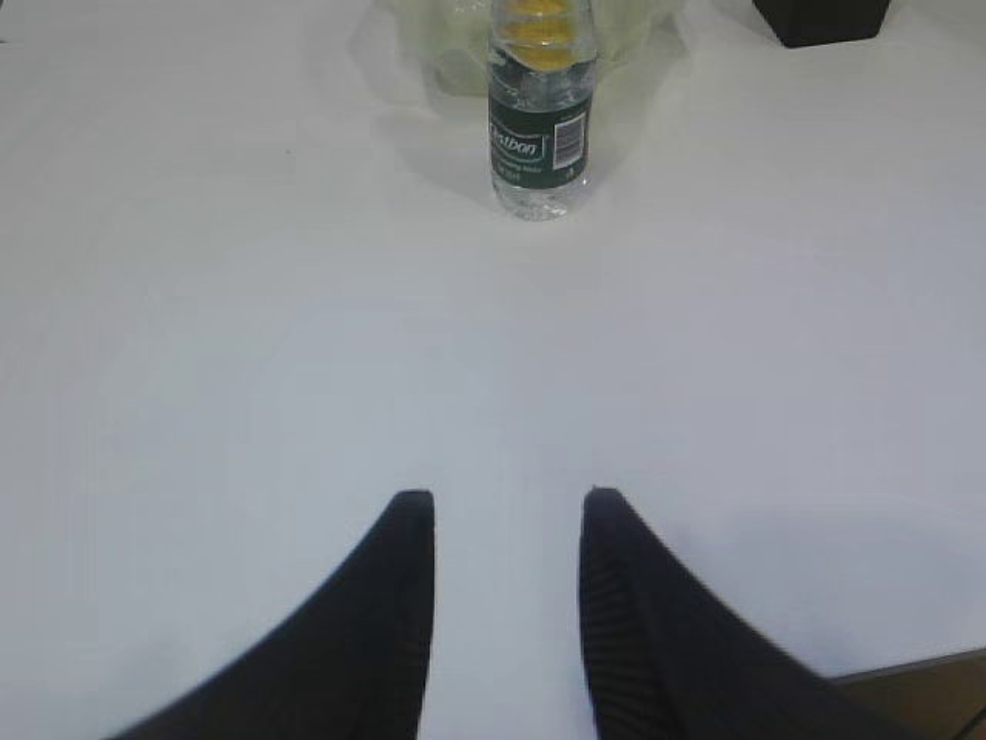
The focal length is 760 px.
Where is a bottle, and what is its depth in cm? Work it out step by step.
Location: (543, 39)
Endpoints: (490, 110), (589, 110)
Size in the image = 589 − 490 = 99 px
Real size ≈ 5.4 cm
Depth = focal length × real size / size in the image = 760 × 5.4 / 99 = 41.5 cm
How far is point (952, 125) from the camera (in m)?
0.507
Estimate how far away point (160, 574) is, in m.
0.342
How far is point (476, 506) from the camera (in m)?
0.354
